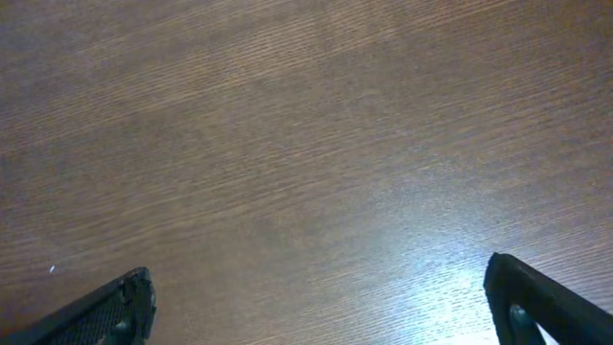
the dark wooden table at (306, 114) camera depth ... 24.5 centimeters.
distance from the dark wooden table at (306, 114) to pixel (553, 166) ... 20.4 centimeters.
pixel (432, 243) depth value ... 25.1 centimeters.
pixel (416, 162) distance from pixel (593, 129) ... 14.6 centimeters.
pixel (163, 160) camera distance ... 24.5 centimeters.
